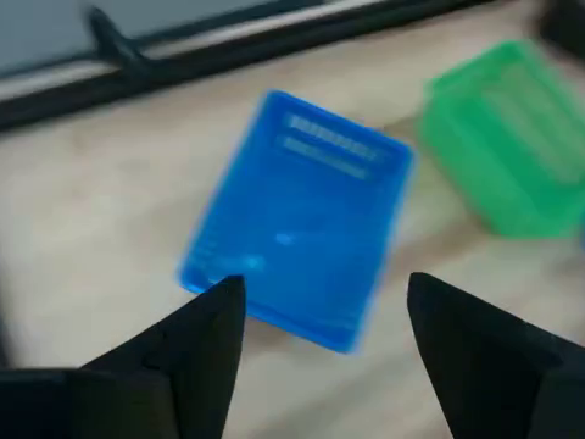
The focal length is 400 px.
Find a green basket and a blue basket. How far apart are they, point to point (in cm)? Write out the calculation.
Green basket: at (521, 146), depth ≈ 36.7 cm
Blue basket: at (295, 226), depth ≈ 31.0 cm
Gap across the image ≈ 22.5 cm
Depth gap = 36.7 − 31.0 = 5.7 cm
Total distance = √(gap across the image² + depth gap²) = √(22.5² + 5.7²) = 23.2 cm
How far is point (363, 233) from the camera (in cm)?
31.4
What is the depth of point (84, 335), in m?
0.265
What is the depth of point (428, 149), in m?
0.353
